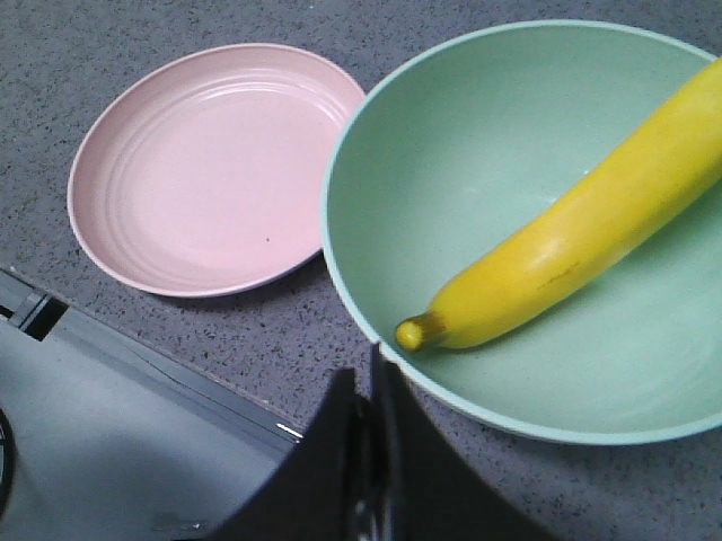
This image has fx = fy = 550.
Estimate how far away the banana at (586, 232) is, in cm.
24.9
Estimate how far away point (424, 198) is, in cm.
30.2
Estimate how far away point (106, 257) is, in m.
0.328
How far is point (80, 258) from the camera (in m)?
0.357
